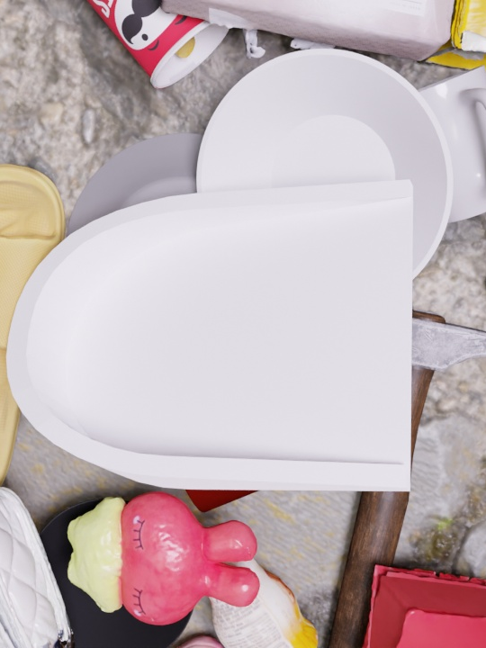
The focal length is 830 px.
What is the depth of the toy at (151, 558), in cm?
55.9
